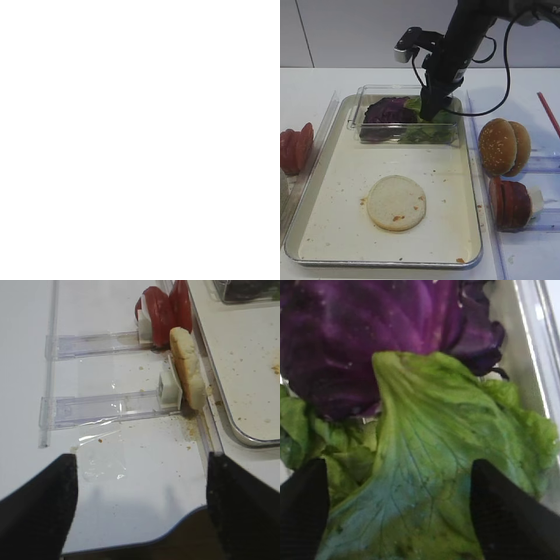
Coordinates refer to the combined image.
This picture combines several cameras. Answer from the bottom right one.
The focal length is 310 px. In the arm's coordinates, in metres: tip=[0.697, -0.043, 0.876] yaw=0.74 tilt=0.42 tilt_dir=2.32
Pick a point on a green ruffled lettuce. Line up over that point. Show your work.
Green ruffled lettuce: at (449, 445)
Spot straight below the gripper: (399, 475)
Offset right in the picture ≈ 0.022 m
Offset up in the picture ≈ 0.012 m
Picture right, in the arm's axes = (cos(yaw), sin(yaw)) = (cos(0.74), sin(0.74)) = (0.738, 0.674)
Picture up, in the arm's axes = (-sin(yaw), cos(yaw)) = (-0.674, 0.738)
Move = offset right × picture right + offset up × picture up = 0.022 × (0.738, 0.674) + 0.012 × (-0.674, 0.738) = (0.008, 0.024) m
Target = tip + move = (0.697, -0.043) + (0.008, 0.024) = (0.705, -0.019) m
Length of the move = √(0.008² + 0.024²) = 0.025 m
Lined up before moving (within 0.02 m)? 0.025 ≥ 0.02, so no
